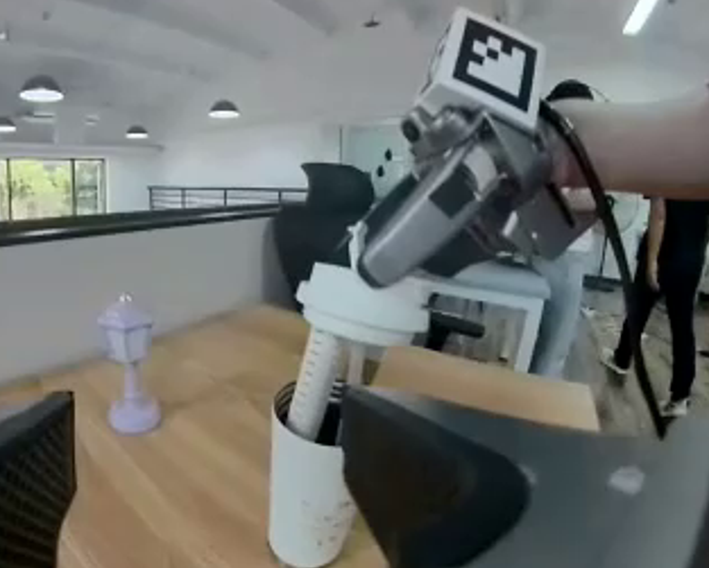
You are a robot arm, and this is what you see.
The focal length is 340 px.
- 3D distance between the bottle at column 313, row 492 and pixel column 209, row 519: 6 inches
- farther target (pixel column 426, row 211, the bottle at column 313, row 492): the bottle at column 313, row 492
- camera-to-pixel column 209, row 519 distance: 12 inches
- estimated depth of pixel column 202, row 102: 205 inches
